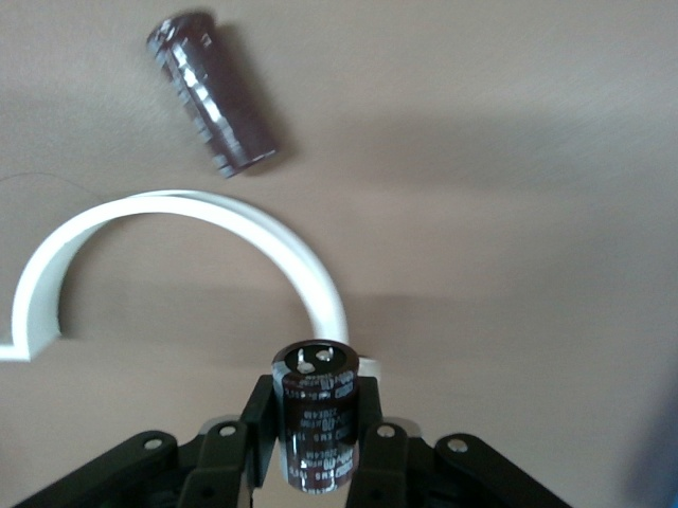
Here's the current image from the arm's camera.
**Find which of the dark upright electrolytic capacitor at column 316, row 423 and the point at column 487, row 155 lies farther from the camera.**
The point at column 487, row 155.

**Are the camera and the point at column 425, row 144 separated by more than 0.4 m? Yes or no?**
No.

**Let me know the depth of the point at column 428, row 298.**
0.216 m.

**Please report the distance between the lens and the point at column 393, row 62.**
0.180 m.

